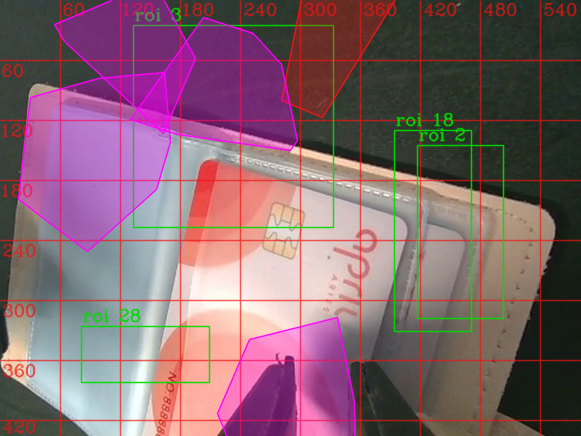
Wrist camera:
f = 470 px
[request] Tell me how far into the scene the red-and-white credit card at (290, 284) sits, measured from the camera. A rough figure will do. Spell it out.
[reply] one hundred two millimetres
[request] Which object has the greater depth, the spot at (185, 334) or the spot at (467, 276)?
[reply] the spot at (185, 334)
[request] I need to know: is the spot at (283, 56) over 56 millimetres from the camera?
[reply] yes
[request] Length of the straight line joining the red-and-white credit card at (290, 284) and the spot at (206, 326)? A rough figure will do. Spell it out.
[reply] twenty-seven millimetres
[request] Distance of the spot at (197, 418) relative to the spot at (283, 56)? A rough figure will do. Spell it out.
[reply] ninety-four millimetres
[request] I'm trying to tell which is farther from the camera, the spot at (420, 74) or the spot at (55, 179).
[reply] the spot at (55, 179)
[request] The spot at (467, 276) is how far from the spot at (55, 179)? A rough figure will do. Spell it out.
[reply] one hundred twenty-six millimetres
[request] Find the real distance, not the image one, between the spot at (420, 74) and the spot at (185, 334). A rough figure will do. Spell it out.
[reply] eighty-four millimetres
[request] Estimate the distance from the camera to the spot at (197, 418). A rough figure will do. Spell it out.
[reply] one hundred eighteen millimetres
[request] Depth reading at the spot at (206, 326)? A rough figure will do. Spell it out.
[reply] one hundred fifteen millimetres
